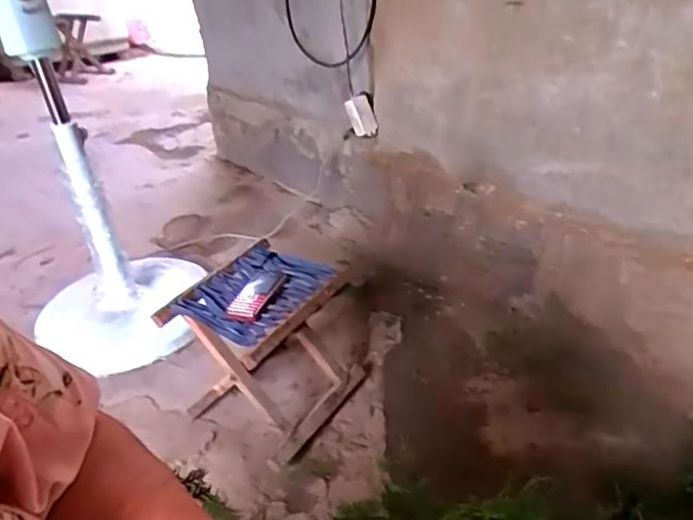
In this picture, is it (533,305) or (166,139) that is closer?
(533,305)

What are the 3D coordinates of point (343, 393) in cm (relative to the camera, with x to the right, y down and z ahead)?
(-0.5, 24.2, 105.3)

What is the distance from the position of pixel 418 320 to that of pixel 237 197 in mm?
773

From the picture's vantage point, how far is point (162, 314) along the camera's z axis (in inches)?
36.02

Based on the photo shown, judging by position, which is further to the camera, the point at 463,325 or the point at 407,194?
the point at 407,194

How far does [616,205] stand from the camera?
1.011m

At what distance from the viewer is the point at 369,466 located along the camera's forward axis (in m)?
0.924

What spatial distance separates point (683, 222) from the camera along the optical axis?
2.984 feet

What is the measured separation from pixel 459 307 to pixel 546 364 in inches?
8.29

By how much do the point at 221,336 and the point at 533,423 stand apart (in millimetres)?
538

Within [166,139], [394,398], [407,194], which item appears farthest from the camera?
[166,139]

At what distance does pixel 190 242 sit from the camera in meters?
1.528

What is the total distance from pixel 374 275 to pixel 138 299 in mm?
530

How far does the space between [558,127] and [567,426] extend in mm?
516

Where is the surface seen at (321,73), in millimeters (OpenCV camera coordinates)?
(-59, -439, 1362)

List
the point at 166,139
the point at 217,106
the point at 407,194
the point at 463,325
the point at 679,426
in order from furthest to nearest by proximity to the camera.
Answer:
the point at 166,139 → the point at 217,106 → the point at 407,194 → the point at 463,325 → the point at 679,426

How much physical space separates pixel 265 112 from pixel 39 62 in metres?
0.741

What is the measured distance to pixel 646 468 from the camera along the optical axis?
0.897 meters

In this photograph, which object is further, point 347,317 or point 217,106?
point 217,106

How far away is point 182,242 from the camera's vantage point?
5.049 ft

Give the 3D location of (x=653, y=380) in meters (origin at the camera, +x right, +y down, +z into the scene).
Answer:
(0.529, 0.207, 0.998)

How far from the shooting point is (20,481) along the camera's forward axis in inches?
10.09

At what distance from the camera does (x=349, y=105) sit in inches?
51.08
